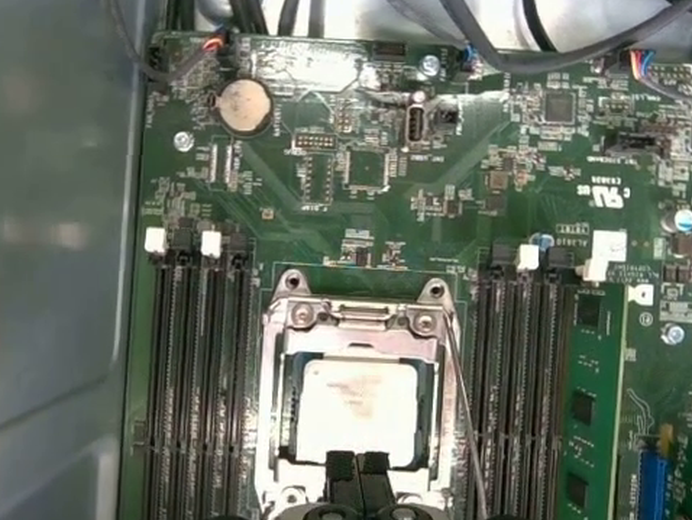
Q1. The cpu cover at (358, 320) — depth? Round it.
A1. Approx. 22 cm

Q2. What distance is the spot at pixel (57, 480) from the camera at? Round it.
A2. Approx. 18 cm

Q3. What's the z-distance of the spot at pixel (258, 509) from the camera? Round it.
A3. Approx. 22 cm

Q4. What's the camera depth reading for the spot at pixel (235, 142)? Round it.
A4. Approx. 22 cm

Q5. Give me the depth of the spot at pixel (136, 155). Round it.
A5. Approx. 22 cm

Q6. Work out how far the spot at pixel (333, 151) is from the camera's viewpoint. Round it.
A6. Approx. 22 cm

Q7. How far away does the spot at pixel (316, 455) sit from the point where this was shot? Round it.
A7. Approx. 22 cm

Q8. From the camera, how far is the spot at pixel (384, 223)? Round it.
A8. Approx. 22 cm

